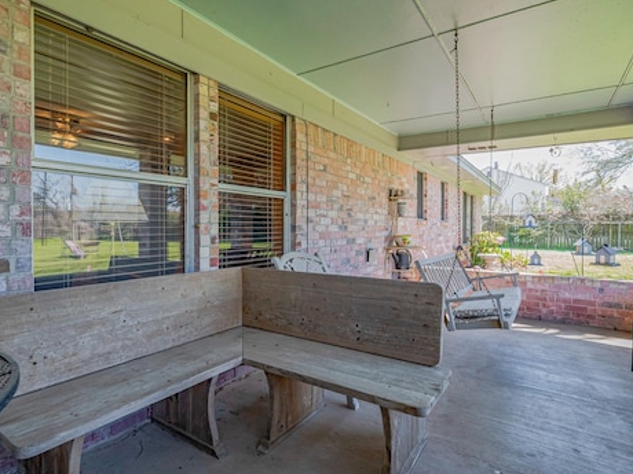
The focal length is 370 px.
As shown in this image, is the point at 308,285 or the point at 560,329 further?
the point at 560,329

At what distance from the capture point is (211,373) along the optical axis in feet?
6.53

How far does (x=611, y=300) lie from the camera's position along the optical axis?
4793 mm

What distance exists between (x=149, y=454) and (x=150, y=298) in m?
0.90

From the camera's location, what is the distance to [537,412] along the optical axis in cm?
268

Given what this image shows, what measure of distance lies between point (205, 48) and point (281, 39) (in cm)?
59

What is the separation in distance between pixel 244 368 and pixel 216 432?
1134mm

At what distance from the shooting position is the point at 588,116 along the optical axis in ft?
15.2

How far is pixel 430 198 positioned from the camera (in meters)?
7.98

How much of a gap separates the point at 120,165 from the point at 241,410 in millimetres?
1904

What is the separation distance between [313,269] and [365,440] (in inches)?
61.8

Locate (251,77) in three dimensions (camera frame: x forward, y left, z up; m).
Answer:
(3.20, 0.59, 1.42)

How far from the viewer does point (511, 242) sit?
8911 millimetres

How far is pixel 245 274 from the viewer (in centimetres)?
280

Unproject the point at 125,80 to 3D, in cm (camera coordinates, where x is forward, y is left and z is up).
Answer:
(238, 127, 105)

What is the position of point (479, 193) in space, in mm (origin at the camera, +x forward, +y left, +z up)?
(12783, -5583, 1531)

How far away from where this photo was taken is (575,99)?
418 cm

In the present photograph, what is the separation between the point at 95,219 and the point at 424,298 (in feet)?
6.64

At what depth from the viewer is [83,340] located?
187cm

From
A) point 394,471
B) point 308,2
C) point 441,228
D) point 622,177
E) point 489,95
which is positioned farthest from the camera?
point 622,177

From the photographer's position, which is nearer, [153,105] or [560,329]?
[153,105]

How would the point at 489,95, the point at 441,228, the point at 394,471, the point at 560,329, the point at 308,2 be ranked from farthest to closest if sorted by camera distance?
the point at 441,228 > the point at 560,329 > the point at 489,95 > the point at 308,2 > the point at 394,471

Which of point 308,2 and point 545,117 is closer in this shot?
point 308,2
